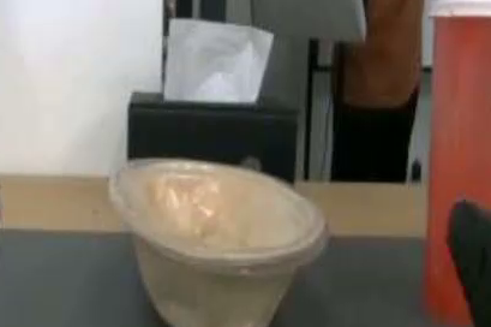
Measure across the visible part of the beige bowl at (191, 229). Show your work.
Real size ≈ 15.6 cm
Opposite edges: (114, 175), (283, 294)
Apparent size = √((283 - 114)² + (294 - 175)²) = 207 px
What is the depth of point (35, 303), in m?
0.450
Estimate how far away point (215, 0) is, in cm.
90.5
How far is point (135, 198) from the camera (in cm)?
46.2
